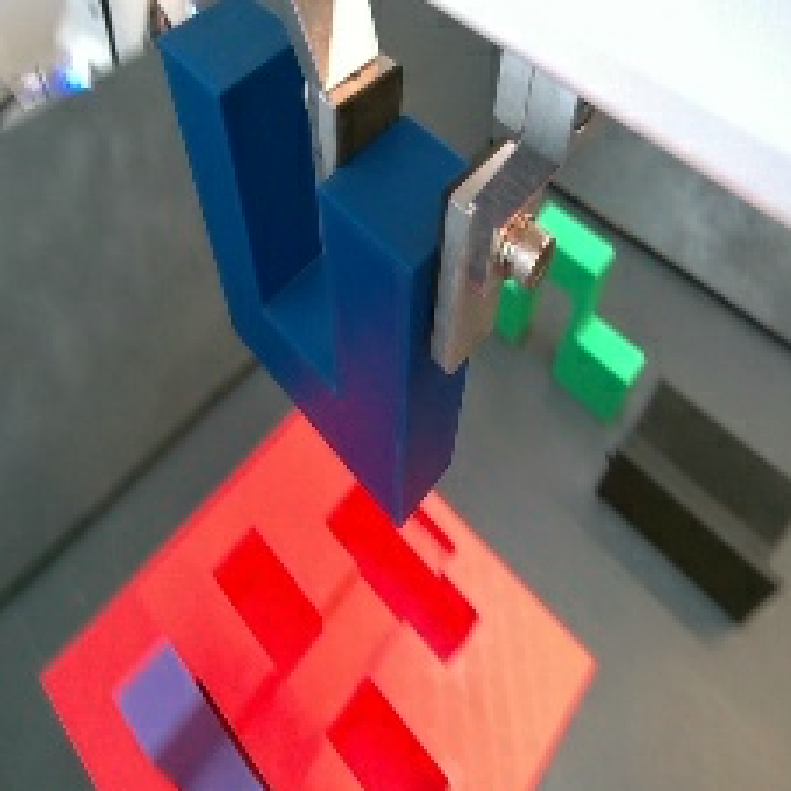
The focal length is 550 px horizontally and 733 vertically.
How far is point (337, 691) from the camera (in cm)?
32.2
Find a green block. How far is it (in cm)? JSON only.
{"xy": [593, 365], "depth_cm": 45.2}
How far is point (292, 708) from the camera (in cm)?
31.7
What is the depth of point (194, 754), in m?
0.281
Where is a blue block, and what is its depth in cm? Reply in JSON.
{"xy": [169, 715], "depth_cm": 25.3}
